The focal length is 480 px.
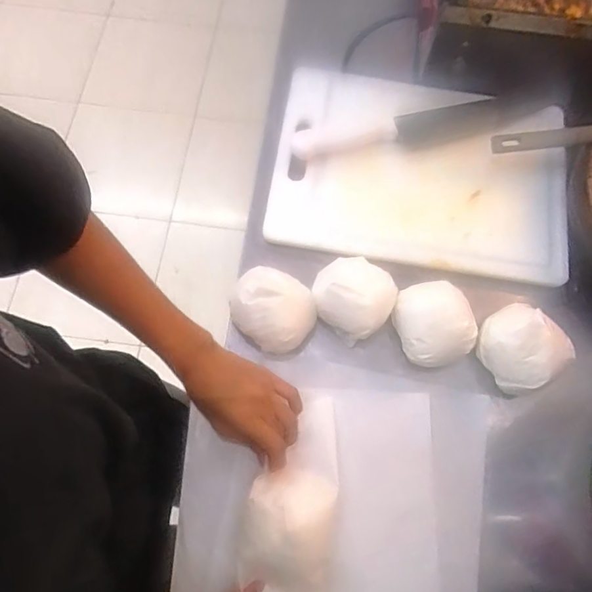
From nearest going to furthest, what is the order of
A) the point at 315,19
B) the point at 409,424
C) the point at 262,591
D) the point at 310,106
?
the point at 262,591
the point at 409,424
the point at 310,106
the point at 315,19

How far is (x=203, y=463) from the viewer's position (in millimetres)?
463

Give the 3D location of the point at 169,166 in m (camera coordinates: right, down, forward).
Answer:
(-0.432, -0.444, 1.632)

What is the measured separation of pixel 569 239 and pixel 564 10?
236mm

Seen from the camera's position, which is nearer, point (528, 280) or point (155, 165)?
point (528, 280)

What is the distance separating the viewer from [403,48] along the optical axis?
579 mm

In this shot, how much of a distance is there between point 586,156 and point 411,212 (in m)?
0.191

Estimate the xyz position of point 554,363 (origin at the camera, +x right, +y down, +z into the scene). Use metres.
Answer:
(0.251, 0.066, 0.463)

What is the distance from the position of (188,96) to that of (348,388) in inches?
56.16

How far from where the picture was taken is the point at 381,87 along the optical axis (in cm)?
58.6

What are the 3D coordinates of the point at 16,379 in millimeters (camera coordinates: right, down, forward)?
(-126, 37, 215)

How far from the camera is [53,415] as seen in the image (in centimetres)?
23.5

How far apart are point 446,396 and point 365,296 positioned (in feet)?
0.456

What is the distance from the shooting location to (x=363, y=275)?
491 millimetres

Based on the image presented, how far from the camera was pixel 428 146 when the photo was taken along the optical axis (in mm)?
569

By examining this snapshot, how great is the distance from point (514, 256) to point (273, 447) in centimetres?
33.8

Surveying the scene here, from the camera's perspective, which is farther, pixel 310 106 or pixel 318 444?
pixel 310 106

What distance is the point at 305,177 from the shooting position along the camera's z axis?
55.6 centimetres

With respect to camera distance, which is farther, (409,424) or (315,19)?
(315,19)

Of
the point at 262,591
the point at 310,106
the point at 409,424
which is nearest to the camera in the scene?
the point at 262,591

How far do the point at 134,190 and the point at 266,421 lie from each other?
4.596 ft

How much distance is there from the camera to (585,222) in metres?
0.528

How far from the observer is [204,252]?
1.431 m
